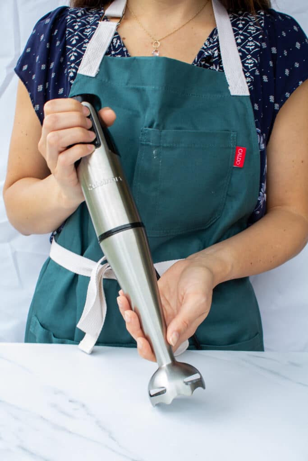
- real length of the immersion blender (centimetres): 38.0
